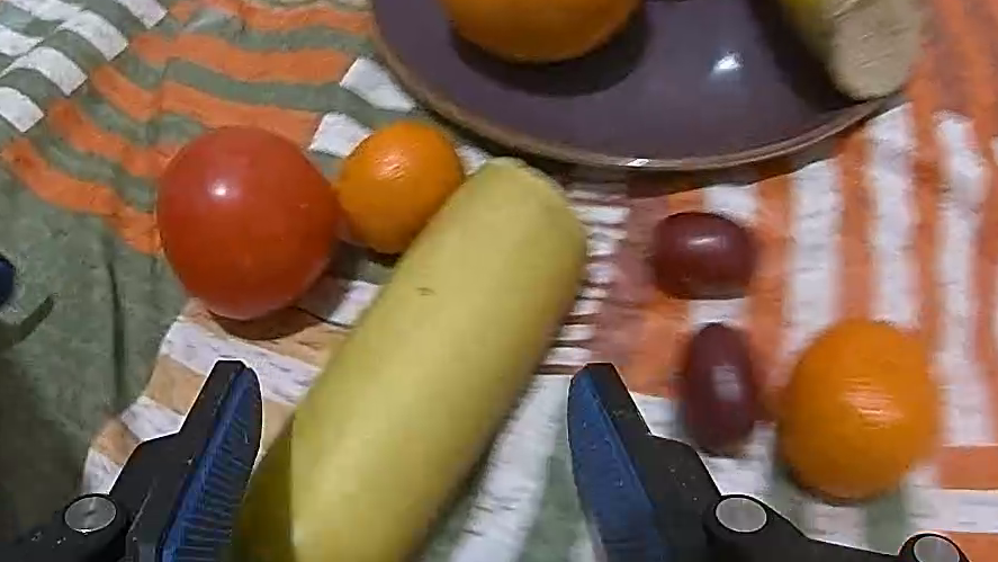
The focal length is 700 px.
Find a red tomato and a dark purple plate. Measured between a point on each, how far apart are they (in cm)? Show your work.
Red tomato: at (245, 214), depth ≈ 15.2 cm
Dark purple plate: at (708, 77), depth ≈ 19.6 cm
Gap across the image ≈ 13.4 cm
Depth gap = 19.6 − 15.2 = 4.4 cm
Straight-line distance = √(gap across the image² + depth gap²) = √(13.4² + 4.4²) = 14.1 cm
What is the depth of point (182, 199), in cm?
15.7
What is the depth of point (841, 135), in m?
0.17
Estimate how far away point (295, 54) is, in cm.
23.0
